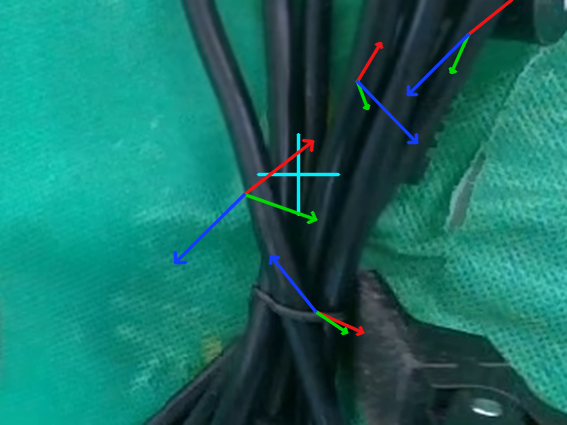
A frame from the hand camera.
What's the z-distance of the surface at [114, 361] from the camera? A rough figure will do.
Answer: Its depth is about 18 cm.
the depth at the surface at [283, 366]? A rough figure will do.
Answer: Close to 16 cm.
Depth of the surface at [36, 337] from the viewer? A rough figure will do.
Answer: I'd say 18 cm.
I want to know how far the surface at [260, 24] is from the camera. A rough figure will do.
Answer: It's about 17 cm away.
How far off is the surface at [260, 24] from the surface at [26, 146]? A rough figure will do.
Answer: Straight line: 6 cm.
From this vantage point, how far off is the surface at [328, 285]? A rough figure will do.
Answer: Roughly 15 cm.
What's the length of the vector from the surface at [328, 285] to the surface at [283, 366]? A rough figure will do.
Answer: Looks like 2 cm.
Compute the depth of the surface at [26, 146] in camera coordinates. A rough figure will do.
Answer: About 18 cm from the camera.
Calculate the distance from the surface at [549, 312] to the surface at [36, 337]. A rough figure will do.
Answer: It comes to 11 cm.
